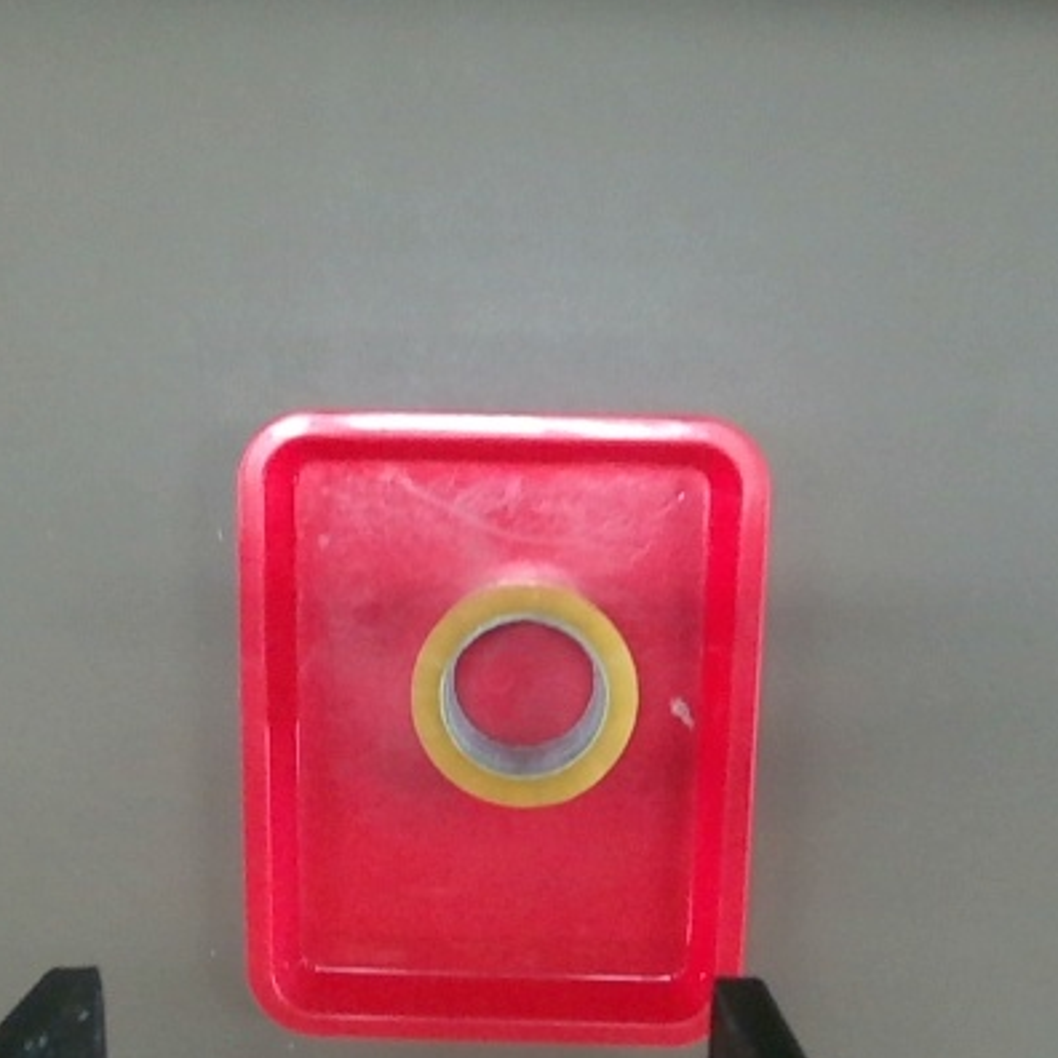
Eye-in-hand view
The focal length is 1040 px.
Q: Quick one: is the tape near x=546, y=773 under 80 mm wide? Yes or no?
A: No.
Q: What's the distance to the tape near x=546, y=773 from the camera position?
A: I'd estimate 511 mm.
